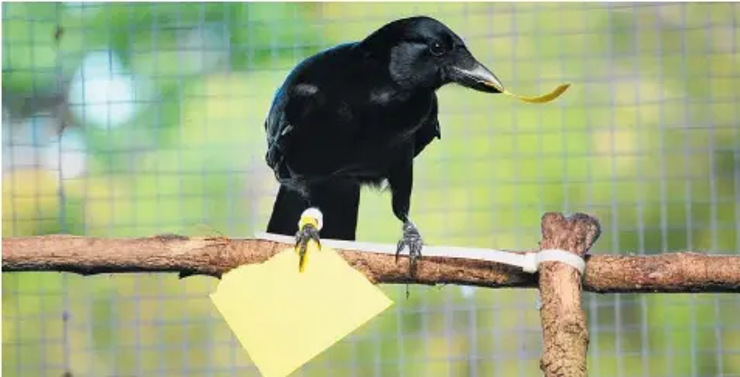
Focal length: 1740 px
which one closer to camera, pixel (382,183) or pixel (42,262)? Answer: Pixel (42,262)
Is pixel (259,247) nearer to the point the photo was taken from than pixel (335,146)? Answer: Yep
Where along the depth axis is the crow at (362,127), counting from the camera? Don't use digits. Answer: Four feet
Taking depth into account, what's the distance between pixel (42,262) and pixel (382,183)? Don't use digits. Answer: One foot
